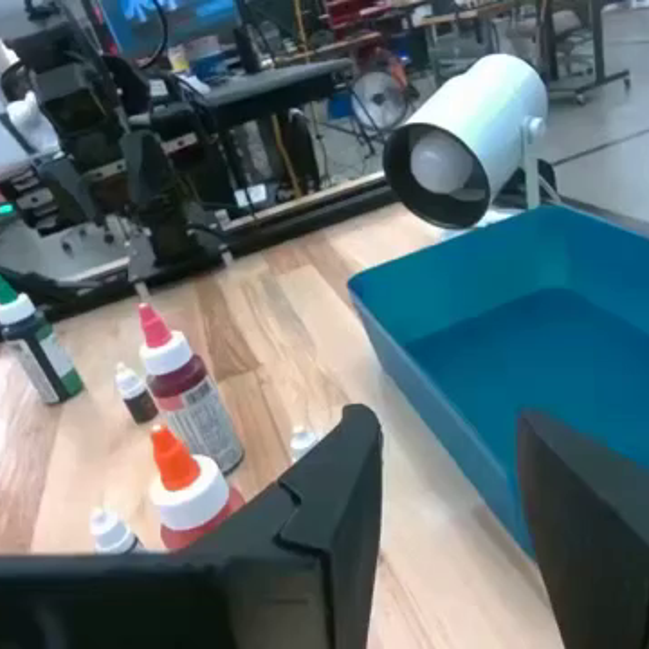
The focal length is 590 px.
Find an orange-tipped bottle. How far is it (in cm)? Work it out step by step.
Location: (197, 498)
Edges: (152, 502), (208, 458)
Size in pixels = √((208 − 152)² + (502 − 458)²) = 71 px
True size ≈ 2.6 cm
Depth = focal length × true size ÷ size in pixels = 590 × 2.6 ÷ 71 = 21.6 cm
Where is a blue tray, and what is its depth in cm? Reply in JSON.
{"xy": [548, 314], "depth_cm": 46.2}
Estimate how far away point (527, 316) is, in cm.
46.6
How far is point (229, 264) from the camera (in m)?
0.726
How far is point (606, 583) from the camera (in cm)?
7.1
